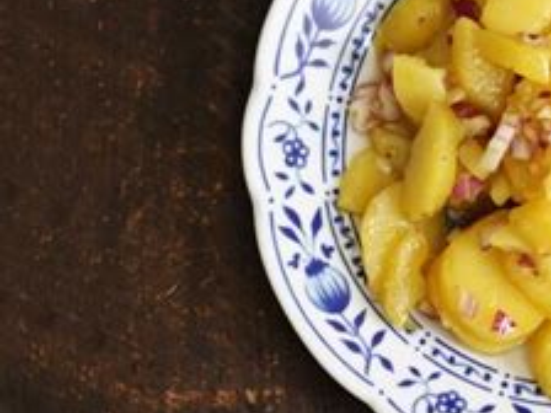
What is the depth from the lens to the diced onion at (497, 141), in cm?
95.3
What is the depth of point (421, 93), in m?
0.965
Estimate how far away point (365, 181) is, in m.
0.987
